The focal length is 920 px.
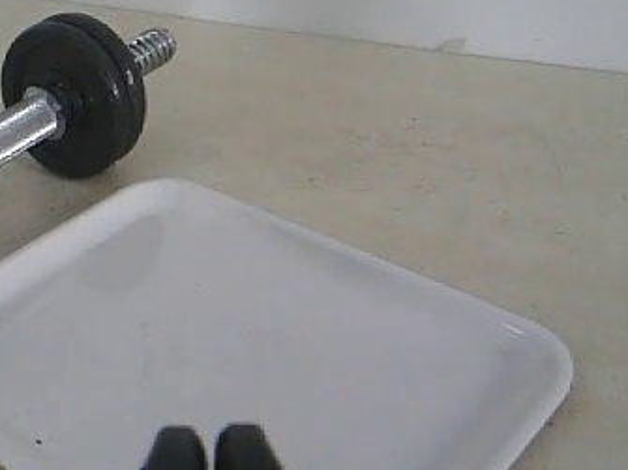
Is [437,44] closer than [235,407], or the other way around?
[235,407]

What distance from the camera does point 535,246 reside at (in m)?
0.483

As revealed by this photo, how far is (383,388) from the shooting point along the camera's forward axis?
39.4cm

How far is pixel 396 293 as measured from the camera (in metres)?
0.447

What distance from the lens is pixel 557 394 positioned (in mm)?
381

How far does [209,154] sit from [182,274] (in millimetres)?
129

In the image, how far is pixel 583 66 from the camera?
657 millimetres

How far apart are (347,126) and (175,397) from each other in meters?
0.265

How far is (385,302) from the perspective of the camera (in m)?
0.444

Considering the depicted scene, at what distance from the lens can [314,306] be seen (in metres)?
0.443

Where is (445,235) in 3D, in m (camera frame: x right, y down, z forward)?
(0.068, 0.000, 0.493)

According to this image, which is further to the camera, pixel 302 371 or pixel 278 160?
pixel 278 160

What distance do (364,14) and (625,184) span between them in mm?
258

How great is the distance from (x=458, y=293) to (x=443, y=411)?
0.236 feet

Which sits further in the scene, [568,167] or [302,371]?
[568,167]

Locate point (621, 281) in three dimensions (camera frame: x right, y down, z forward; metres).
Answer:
(0.144, 0.022, 0.456)

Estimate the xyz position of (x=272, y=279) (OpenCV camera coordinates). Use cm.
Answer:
(-2.1, 2.2, 46.0)

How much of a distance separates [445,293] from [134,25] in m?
0.440

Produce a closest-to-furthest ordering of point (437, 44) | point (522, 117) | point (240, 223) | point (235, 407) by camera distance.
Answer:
point (235, 407)
point (240, 223)
point (522, 117)
point (437, 44)

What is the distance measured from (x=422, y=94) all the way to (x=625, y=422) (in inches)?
12.28

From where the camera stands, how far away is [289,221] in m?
0.491

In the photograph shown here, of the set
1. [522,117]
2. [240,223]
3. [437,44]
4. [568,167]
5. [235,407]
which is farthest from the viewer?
[437,44]

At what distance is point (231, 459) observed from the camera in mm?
105
